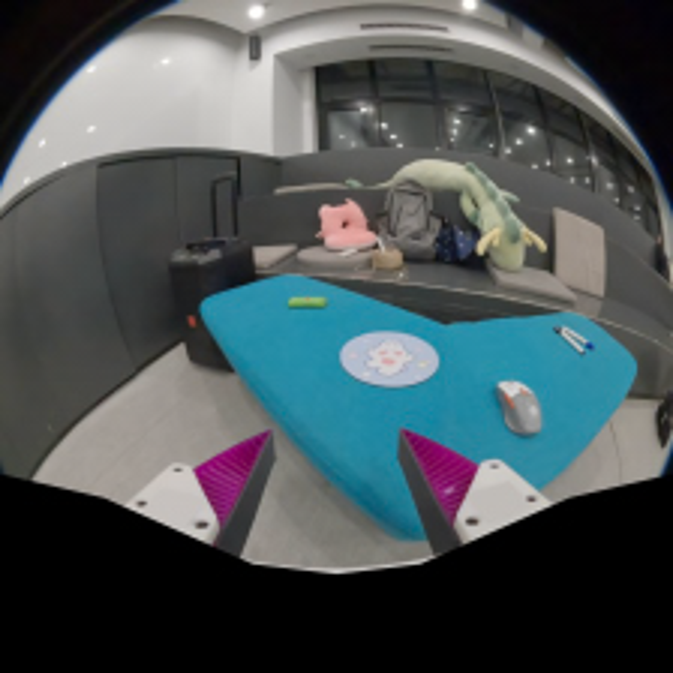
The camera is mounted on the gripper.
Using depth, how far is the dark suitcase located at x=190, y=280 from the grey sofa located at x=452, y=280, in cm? 107.2 cm
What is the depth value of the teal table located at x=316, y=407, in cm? 40.9 cm
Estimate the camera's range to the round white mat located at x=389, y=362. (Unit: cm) 51.2 cm
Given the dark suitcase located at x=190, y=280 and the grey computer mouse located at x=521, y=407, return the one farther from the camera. The dark suitcase
